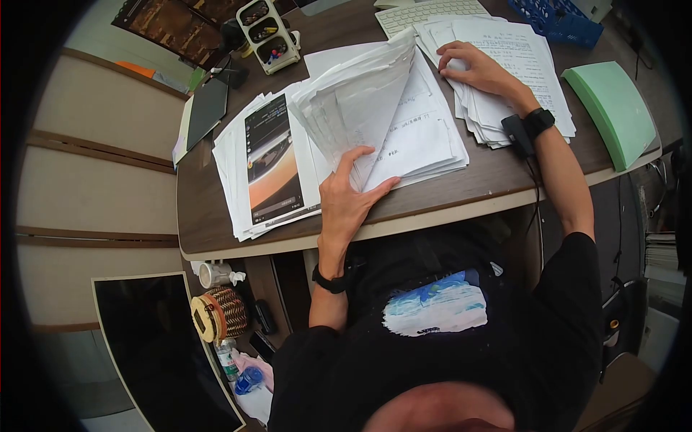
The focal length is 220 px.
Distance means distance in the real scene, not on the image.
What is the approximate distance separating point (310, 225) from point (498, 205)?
34.3 centimetres

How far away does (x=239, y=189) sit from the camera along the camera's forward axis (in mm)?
465

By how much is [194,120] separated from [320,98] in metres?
0.710

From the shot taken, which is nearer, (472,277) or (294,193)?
(472,277)

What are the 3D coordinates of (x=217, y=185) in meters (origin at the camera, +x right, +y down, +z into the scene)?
(-0.367, -0.092, 0.509)

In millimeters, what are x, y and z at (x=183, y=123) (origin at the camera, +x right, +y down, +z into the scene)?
(-725, -411, 665)

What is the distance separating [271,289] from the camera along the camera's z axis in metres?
0.586

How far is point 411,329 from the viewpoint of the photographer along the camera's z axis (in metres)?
0.272

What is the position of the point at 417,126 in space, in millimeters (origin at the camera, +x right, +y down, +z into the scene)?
(108, -160, 345)

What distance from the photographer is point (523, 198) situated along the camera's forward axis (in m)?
0.290

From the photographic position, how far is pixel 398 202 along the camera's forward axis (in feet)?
1.185

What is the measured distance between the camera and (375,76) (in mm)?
262

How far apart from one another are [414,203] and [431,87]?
0.219m

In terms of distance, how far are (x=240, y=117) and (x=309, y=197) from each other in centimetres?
34.1

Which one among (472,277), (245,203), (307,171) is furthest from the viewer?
(245,203)

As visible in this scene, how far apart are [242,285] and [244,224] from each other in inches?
11.37

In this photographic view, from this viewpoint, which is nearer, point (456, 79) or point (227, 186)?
point (456, 79)

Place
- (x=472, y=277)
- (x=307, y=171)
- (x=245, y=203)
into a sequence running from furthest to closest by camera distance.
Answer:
(x=245, y=203) > (x=307, y=171) > (x=472, y=277)

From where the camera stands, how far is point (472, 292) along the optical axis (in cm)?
28.3

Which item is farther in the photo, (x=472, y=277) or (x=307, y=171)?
(x=307, y=171)

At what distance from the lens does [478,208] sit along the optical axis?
12.46 inches

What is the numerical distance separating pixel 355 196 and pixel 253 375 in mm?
701

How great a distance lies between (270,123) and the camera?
454 mm
